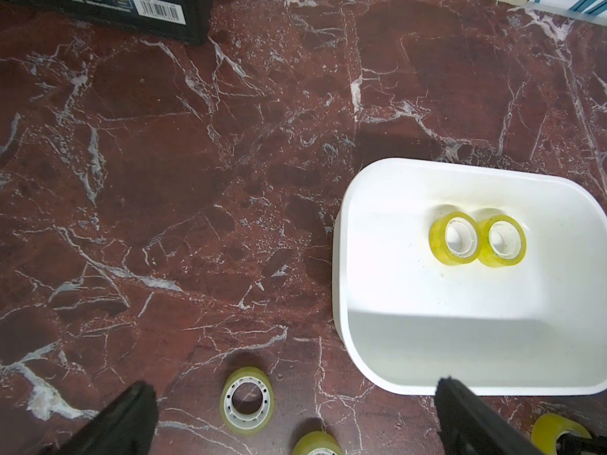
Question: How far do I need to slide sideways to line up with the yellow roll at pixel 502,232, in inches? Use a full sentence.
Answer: The sideways correction needed to align the end effector with the yellow roll at pixel 502,232 is 8.2 inches right.

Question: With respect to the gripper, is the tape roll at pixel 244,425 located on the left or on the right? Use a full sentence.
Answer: With respect to the fingers, the tape roll at pixel 244,425 is located on the left.

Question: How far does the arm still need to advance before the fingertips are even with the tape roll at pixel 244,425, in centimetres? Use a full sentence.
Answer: To be level with the tape roll at pixel 244,425, the gripper must still advance 7.8 centimetres.

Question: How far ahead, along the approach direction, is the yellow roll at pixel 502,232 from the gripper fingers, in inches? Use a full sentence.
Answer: In the gripper's forward direction, the gap from the tips to the yellow roll at pixel 502,232 measures 7.8 inches.

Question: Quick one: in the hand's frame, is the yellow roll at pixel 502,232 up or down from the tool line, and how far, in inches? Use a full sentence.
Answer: The gripper's vertical error to the yellow roll at pixel 502,232, expressed in its own frame, is 2.1 inches down.

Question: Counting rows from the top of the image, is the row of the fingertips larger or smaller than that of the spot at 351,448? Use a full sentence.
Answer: The row number is smaller for the fingertips.

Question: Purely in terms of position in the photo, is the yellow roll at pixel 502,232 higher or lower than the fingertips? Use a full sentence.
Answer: The yellow roll at pixel 502,232 is higher in the photo.

